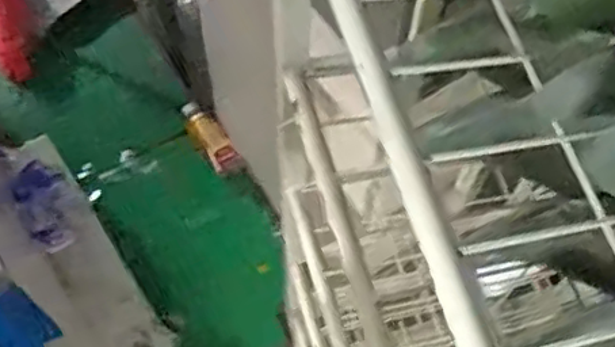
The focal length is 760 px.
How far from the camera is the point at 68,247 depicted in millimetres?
1335

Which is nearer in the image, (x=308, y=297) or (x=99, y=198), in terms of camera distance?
(x=308, y=297)

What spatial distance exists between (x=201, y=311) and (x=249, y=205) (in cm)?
24.2

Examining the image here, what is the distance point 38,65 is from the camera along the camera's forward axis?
155.2 cm

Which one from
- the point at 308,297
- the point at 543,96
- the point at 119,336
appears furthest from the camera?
the point at 119,336

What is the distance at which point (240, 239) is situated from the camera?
160.5 centimetres

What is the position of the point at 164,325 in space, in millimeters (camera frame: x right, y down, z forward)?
(-253, 270, 1344)

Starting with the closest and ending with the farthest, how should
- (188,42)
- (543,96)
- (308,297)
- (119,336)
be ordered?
1. (543,96)
2. (308,297)
3. (119,336)
4. (188,42)

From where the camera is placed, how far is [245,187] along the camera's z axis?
5.299 ft

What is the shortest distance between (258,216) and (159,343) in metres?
0.386

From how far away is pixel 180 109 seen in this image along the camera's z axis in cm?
160.4

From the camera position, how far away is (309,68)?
2.232 feet

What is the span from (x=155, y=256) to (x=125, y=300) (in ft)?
0.860

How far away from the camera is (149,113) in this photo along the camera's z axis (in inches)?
62.81

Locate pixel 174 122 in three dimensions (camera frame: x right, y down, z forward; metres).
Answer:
(-0.282, -0.107, 1.609)

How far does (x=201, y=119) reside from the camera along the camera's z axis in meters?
1.610

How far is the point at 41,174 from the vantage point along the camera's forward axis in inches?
52.40

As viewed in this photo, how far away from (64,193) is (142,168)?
0.285m

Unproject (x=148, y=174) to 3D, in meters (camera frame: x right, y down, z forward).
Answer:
(-0.336, 0.001, 1.608)

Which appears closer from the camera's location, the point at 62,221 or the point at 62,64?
the point at 62,221

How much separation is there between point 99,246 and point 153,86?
0.395 m

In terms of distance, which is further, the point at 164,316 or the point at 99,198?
the point at 99,198

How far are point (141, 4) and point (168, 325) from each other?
0.673 meters
